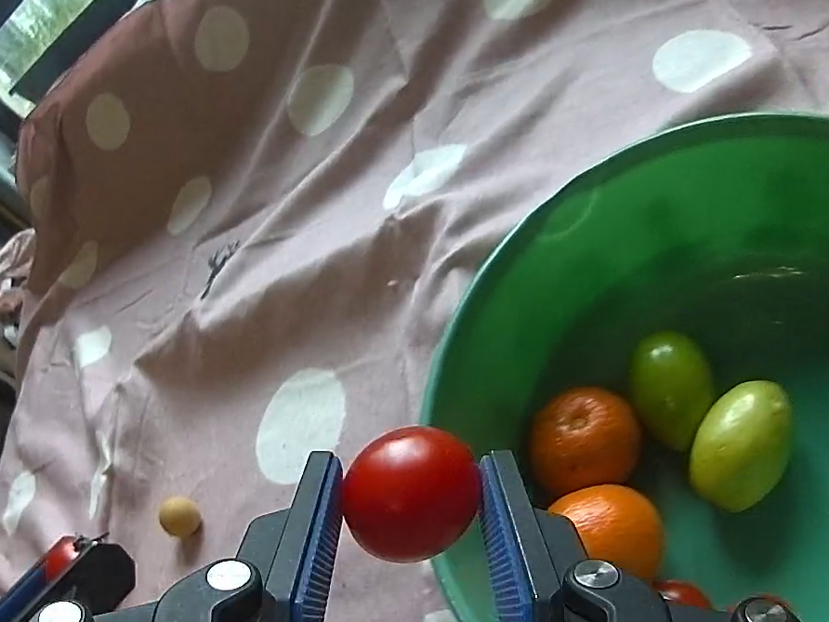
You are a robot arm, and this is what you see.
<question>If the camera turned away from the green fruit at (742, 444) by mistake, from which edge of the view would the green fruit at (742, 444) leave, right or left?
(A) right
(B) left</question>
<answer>A</answer>
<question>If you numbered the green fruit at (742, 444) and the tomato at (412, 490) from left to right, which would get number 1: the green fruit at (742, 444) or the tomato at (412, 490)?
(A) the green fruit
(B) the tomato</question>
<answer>B</answer>
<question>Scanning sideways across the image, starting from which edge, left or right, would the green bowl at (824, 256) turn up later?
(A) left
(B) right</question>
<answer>A</answer>
